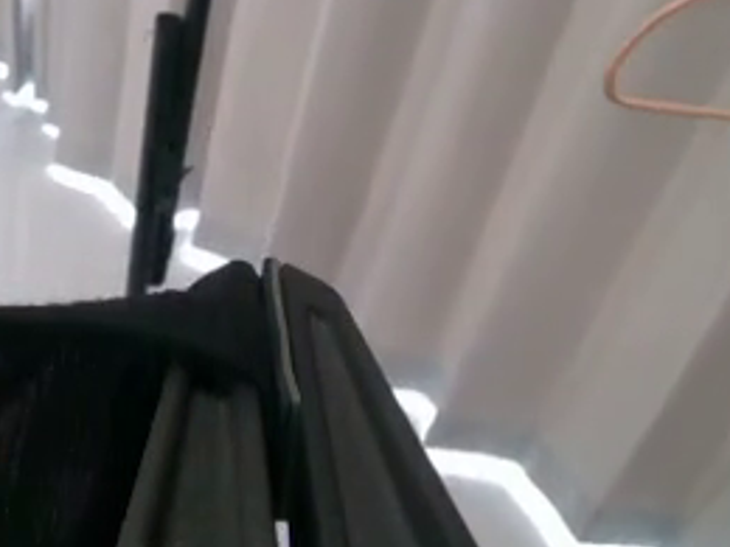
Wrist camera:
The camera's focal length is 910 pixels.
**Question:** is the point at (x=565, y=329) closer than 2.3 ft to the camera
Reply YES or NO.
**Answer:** NO

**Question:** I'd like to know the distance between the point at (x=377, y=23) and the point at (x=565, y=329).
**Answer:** about 1.7 ft

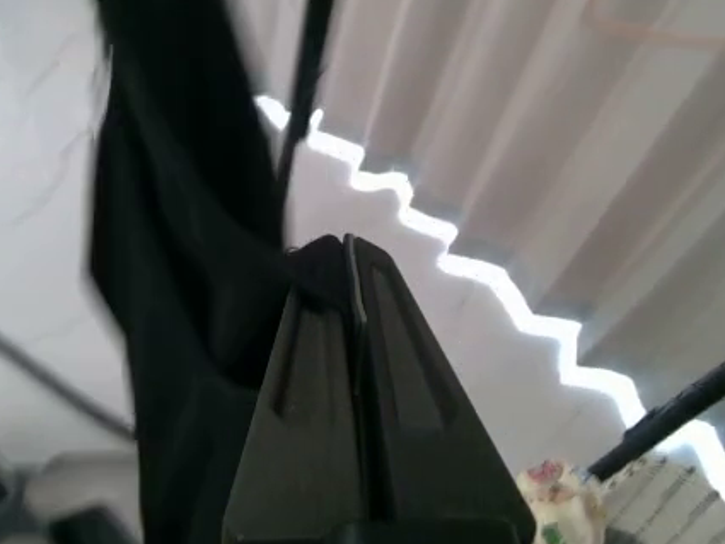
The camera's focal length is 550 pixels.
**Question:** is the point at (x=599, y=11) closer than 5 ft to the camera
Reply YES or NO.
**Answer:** YES

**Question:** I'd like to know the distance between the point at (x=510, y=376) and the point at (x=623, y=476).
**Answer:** about 2.0 ft

